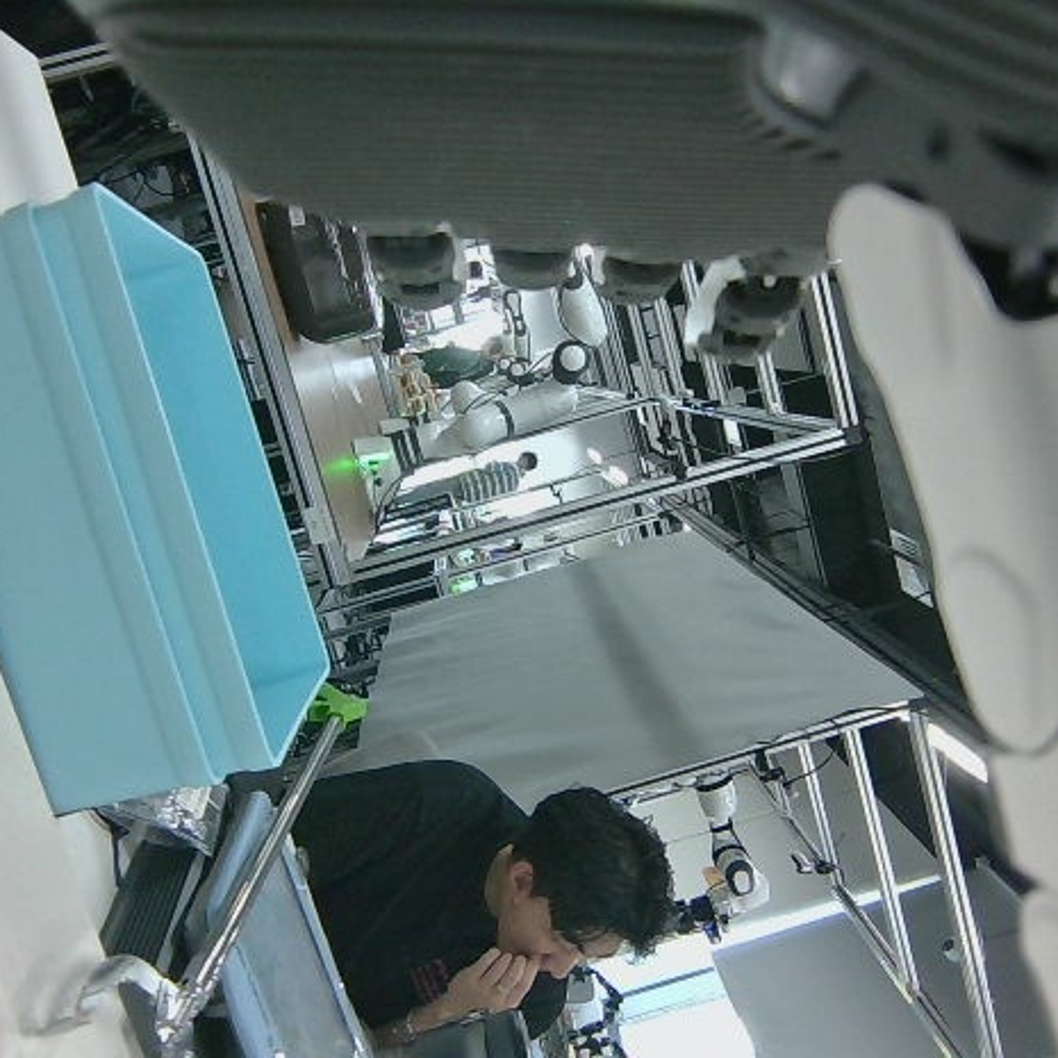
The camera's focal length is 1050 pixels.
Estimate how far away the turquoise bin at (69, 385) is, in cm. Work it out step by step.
Actual span: about 30.8 cm
Edges: (12, 213), (209, 782)
Span in pixels = sqrt((209 - 12)^2 + (782 - 213)^2) = 602 px
Distance = focal length * actual span / span in pixels = 1050 * 30.8 / 602 = 53.7 cm
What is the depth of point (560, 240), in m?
0.096
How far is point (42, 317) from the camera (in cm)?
53.1
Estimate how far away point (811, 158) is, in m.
0.081
